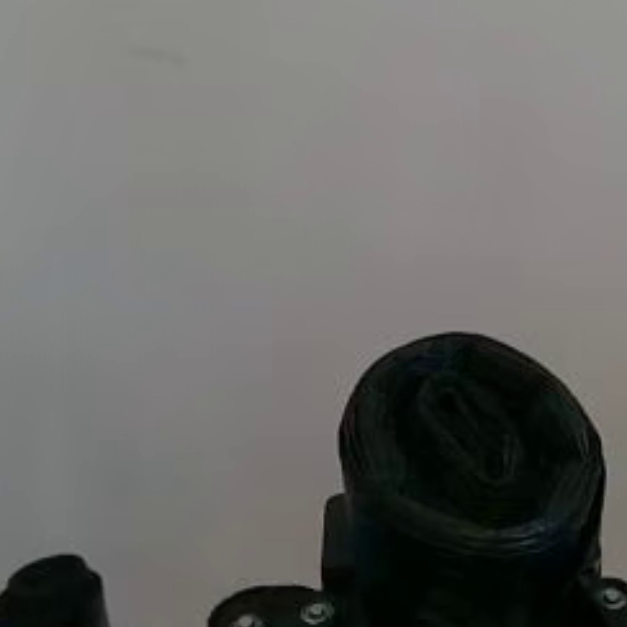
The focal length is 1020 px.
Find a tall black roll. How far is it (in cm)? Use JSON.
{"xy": [468, 450], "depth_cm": 14.6}
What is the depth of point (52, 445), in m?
0.592
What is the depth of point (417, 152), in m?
0.471
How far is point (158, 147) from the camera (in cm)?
52.3
